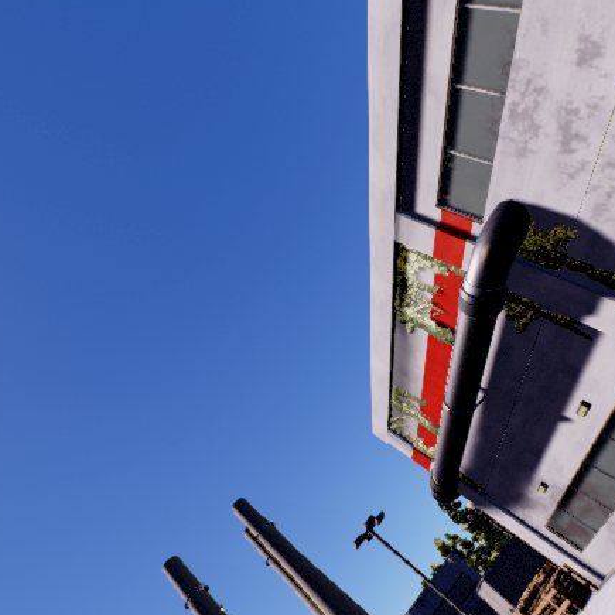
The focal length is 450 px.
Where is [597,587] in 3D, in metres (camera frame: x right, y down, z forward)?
(10.63, 10.23, 14.41)

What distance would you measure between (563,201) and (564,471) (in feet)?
29.4

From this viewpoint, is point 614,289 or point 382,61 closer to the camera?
point 614,289

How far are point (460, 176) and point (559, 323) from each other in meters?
4.63

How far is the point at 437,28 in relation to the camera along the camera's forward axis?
405 inches

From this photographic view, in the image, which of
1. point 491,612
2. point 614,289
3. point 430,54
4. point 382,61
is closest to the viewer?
point 614,289

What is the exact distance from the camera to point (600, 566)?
14.1 m

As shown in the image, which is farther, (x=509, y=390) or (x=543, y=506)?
(x=543, y=506)

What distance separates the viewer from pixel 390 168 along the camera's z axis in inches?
506

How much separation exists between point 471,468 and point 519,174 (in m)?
12.0

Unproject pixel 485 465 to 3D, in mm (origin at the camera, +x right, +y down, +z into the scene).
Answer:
(7044, 6205, 16401)

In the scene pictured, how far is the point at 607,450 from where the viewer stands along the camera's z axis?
1189cm

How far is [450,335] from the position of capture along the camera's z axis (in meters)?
14.4

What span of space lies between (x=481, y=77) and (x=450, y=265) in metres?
4.81

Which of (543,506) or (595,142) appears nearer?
(595,142)

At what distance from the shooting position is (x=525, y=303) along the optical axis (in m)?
11.6

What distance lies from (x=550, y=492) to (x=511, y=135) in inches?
467

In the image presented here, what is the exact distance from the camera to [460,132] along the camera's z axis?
11.1 metres

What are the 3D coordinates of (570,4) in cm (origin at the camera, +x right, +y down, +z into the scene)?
(483, -544, 814)

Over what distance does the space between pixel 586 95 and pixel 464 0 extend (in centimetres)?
330

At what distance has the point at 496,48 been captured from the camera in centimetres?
959

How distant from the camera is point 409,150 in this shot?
488 inches

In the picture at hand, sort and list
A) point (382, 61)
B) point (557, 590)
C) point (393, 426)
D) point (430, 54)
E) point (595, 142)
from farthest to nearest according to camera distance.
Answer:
point (393, 426)
point (557, 590)
point (382, 61)
point (430, 54)
point (595, 142)
